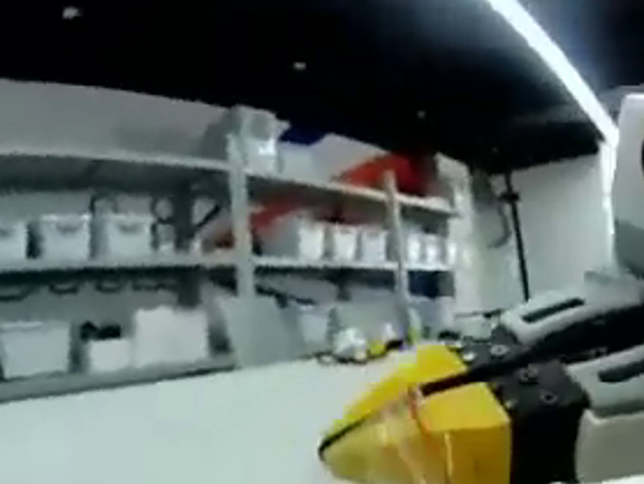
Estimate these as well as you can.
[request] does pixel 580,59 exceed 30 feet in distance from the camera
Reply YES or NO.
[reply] NO
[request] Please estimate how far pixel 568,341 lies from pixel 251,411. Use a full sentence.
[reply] A straight line from pixel 568,341 to pixel 251,411 would be 2.0 feet long.
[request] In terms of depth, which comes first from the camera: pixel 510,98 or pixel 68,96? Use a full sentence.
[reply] Looking at pixel 510,98 and pixel 68,96, the camera sits closer to pixel 68,96.
